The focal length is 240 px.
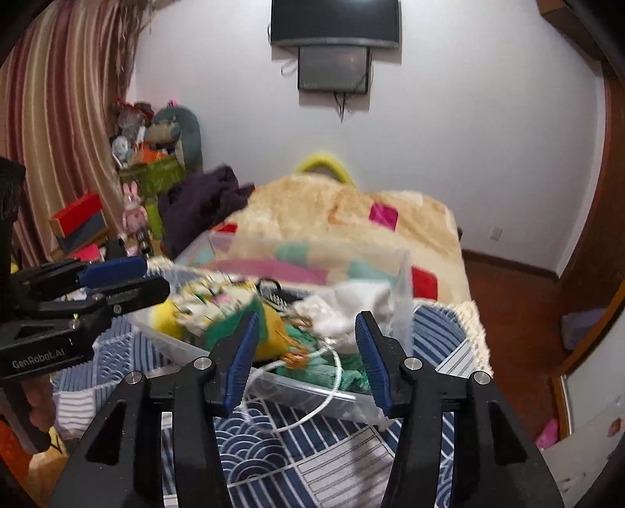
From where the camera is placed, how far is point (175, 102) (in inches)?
53.97

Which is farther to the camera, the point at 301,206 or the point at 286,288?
the point at 301,206

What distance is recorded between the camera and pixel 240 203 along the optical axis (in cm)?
74.0

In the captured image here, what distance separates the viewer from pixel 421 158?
4.084ft

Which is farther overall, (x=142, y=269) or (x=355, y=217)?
(x=355, y=217)

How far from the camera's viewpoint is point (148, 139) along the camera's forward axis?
4.377 ft

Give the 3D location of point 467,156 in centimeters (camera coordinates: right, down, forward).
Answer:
(99.3, -63.2, 113.0)

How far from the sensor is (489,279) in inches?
51.83

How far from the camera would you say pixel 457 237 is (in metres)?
0.666

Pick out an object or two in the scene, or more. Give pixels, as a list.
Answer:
- white cord (308, 406)

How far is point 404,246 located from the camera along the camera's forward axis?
0.599 meters

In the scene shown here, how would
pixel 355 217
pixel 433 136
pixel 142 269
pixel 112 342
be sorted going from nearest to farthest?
pixel 142 269
pixel 112 342
pixel 355 217
pixel 433 136

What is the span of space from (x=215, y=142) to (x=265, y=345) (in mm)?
1745

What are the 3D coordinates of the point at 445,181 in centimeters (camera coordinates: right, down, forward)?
(88.4, -49.2, 127.2)

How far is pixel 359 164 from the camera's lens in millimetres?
1388

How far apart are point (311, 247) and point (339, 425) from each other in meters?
0.195

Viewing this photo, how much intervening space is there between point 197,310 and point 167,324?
40 mm

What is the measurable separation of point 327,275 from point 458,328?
0.176 m
